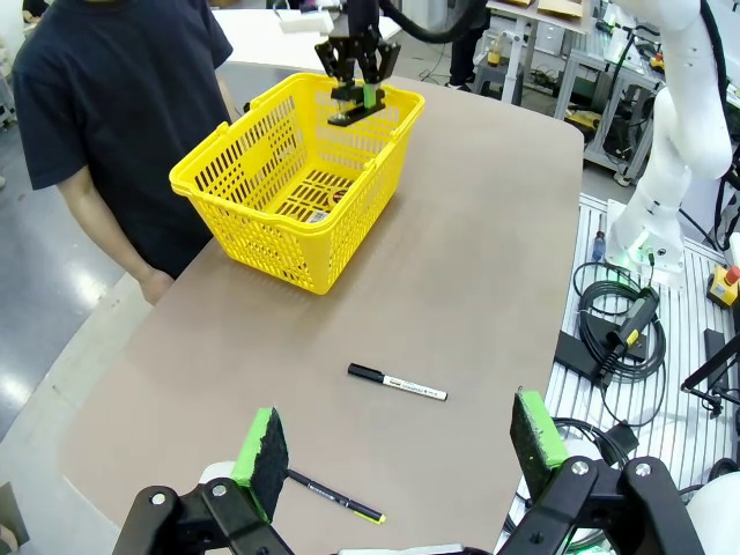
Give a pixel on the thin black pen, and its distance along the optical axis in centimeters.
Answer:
(335, 500), 45.6 centimeters

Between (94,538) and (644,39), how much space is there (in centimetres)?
369.6

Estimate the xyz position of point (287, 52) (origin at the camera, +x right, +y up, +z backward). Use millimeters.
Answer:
(-271, 772, -1247)

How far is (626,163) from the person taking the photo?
2.17 m

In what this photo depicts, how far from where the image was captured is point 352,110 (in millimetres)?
600

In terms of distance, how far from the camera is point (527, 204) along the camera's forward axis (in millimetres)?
763

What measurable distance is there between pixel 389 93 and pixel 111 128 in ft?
1.56

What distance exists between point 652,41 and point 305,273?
2.65m

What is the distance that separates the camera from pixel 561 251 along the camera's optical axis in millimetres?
693

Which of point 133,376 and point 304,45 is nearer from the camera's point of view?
point 133,376

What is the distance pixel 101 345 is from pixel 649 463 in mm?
1913

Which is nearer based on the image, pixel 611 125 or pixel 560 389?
pixel 560 389

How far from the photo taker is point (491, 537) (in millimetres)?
427

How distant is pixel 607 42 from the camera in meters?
1.81

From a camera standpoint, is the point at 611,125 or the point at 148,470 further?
the point at 611,125

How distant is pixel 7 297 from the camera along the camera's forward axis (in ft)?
5.57

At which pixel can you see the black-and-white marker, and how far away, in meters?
(397, 384), 0.547 meters

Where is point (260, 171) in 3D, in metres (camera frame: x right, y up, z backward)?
(-0.184, 0.191, -0.689)

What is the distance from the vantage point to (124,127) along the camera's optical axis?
0.59m
